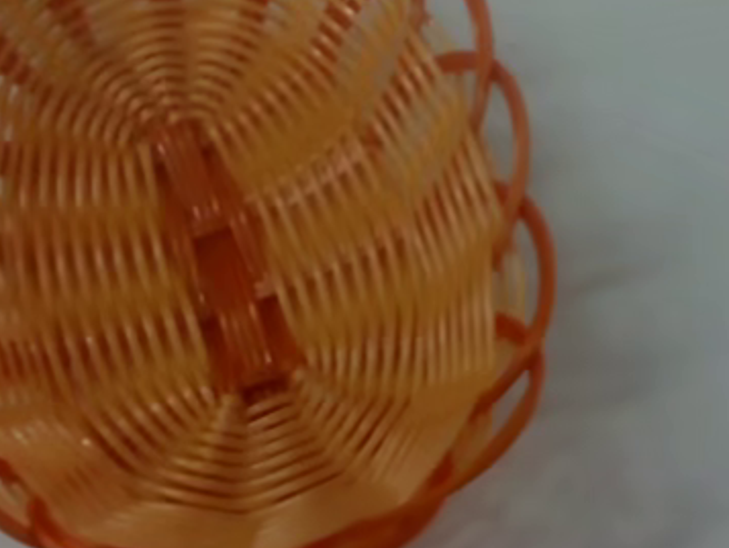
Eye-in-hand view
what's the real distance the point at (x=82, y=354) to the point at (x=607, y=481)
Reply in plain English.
Looks like 0.105 meters.
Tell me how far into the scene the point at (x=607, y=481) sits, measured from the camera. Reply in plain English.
It's 0.235 meters away.
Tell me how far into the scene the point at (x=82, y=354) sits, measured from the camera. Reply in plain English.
I'd say 0.245 meters.
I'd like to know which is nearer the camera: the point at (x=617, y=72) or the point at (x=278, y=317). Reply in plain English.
It's the point at (x=278, y=317).
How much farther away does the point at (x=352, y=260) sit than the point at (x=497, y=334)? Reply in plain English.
By about 0.034 meters.
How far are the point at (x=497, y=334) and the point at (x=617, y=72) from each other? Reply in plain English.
Around 0.098 meters, point to point.
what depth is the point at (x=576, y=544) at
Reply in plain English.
The point at (x=576, y=544) sits about 0.228 meters away.
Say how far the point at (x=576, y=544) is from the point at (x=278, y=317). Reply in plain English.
~0.074 meters
